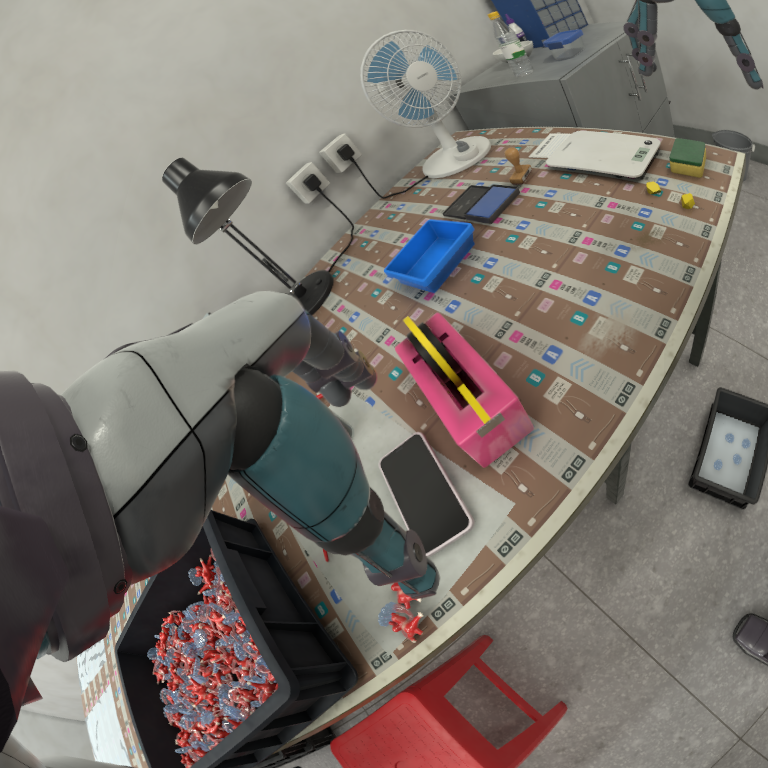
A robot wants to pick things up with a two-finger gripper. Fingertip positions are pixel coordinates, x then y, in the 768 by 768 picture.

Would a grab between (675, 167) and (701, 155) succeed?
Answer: No

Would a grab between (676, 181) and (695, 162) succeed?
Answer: No

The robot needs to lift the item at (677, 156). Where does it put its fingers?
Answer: [[668, 162], [708, 168]]

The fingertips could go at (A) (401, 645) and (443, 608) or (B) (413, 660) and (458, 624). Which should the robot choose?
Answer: A

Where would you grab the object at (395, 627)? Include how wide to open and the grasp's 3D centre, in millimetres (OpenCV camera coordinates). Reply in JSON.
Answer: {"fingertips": [[405, 603], [418, 645]], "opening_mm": 54, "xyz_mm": [32, 272, 339]}

